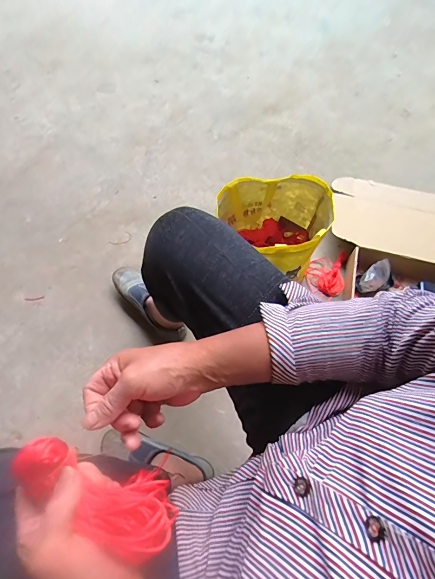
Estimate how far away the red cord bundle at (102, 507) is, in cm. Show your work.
Opposite edges: (21, 448), (171, 539)
Physical size ≈ 14.7 cm
Size in the image = √((171 - 21)² + (539 - 448)²) = 175 px
Focal length ≈ 350 px
Depth = focal length × physical size / size in the image = 350 × 14.7 / 175 = 29.4 cm
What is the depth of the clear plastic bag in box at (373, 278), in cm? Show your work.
Opposite edges: (388, 259), (360, 293)
Physical size ≈ 11.5 cm
Size in the image = √((388 - 360)² + (293 - 259)²) = 44 px
Depth = focal length × physical size / size in the image = 350 × 11.5 / 44 = 91.5 cm
